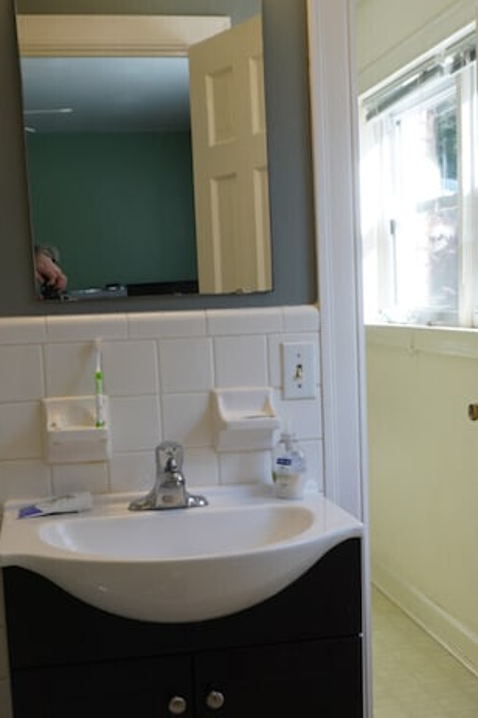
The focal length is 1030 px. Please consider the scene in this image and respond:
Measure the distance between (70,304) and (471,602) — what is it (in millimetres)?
1980

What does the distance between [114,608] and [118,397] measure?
0.57 meters

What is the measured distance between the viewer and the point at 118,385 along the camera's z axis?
2.19 m

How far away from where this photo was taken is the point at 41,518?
203 cm

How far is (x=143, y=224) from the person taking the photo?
7.18 feet

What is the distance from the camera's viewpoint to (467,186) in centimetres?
364

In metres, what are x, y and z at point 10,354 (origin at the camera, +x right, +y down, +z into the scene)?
(-0.47, -0.01, 2.15)

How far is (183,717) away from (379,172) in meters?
3.24

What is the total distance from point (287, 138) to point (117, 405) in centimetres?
67

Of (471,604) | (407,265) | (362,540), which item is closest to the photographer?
(362,540)

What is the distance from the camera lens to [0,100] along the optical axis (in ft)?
7.00

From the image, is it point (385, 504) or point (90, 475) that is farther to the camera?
point (385, 504)

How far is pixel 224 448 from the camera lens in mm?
2231

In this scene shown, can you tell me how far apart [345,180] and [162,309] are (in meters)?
0.48

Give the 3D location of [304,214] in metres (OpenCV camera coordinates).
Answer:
(0.14, -0.31, 2.26)

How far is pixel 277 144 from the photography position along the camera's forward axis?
224cm

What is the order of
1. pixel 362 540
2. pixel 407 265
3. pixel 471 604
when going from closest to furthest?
pixel 362 540 → pixel 471 604 → pixel 407 265

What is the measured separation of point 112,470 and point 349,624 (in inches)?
24.8

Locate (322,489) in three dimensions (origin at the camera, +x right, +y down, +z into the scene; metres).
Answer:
(0.18, 0.29, 2.27)

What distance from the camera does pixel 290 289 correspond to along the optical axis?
2.26m

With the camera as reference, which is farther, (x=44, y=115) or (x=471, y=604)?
(x=471, y=604)

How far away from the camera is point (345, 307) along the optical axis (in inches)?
88.9

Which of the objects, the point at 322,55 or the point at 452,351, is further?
the point at 452,351
